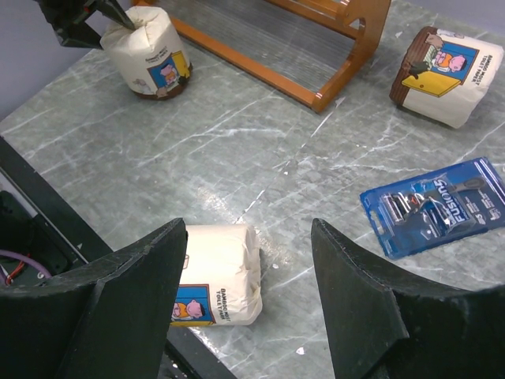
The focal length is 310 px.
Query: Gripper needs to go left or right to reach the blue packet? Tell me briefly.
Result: Easy: right.
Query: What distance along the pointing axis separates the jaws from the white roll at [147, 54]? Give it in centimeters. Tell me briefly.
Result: Around 38.2 centimeters to go.
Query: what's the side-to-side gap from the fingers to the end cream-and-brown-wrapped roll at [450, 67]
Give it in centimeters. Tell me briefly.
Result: That's 25.8 centimeters to the right.
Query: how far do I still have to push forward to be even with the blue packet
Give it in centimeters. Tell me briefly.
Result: 16.4 centimeters ahead.
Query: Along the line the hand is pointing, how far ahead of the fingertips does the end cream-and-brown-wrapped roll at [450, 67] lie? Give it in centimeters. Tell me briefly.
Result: It's 30.5 centimeters.
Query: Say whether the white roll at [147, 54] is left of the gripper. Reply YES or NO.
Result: YES
